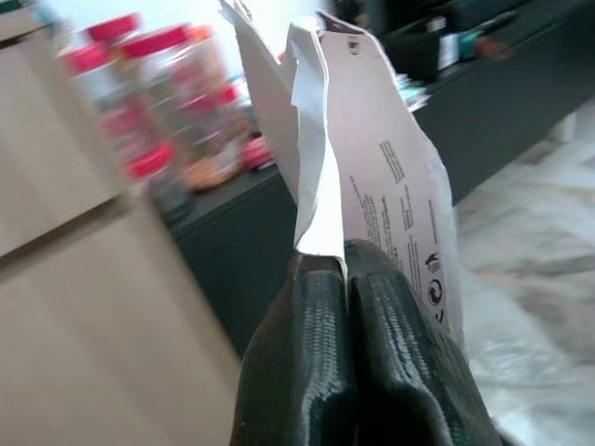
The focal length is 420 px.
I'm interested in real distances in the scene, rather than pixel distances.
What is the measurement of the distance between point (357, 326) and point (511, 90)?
0.976 meters

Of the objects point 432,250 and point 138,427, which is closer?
point 432,250

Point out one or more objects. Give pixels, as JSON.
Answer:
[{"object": "white paper wrapper", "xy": [366, 175]}]

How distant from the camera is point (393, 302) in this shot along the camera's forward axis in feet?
0.213

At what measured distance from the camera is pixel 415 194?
0.116 meters

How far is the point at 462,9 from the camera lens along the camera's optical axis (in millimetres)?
847

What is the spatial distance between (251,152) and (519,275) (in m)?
0.648

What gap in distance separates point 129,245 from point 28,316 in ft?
0.265

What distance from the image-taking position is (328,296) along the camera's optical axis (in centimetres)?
6.5

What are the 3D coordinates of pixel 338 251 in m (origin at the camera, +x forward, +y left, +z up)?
(0.078, -0.008, -0.005)

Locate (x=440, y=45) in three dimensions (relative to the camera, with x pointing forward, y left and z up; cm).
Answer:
(80.4, -27.7, 34.6)

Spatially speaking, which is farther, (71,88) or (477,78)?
(477,78)

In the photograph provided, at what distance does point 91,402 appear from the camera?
33.1 centimetres

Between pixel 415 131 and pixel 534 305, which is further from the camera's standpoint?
pixel 534 305

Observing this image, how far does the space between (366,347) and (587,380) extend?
982 mm

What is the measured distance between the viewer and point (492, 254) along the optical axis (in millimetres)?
926

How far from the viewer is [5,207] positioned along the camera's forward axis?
0.271 meters

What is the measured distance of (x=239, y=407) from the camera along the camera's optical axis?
0.199 ft
